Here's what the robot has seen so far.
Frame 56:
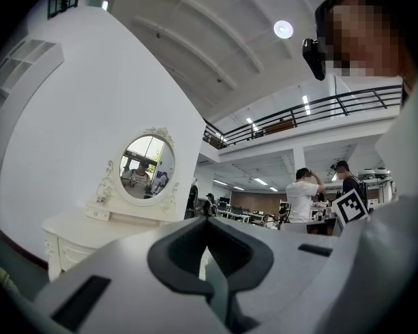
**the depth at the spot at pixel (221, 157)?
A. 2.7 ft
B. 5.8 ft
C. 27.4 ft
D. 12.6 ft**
D.

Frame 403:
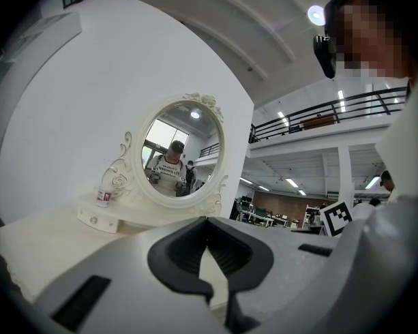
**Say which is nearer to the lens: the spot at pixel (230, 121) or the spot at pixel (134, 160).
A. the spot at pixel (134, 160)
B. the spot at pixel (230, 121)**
A.

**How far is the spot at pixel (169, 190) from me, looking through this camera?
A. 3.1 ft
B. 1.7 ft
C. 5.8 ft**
B.

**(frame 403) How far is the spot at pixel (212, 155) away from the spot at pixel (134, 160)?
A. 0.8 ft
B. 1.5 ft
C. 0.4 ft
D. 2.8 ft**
B.

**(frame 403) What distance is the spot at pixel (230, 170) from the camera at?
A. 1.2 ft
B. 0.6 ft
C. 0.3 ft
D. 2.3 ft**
D.

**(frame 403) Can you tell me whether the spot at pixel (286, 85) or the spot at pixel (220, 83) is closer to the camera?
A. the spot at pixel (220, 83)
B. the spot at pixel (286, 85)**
A.

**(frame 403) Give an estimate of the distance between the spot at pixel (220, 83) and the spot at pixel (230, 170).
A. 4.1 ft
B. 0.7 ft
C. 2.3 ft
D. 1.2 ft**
C.

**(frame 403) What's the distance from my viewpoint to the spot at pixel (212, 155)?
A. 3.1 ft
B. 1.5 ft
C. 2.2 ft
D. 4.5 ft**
C.

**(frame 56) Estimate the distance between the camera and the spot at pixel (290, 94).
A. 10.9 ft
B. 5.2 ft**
A.

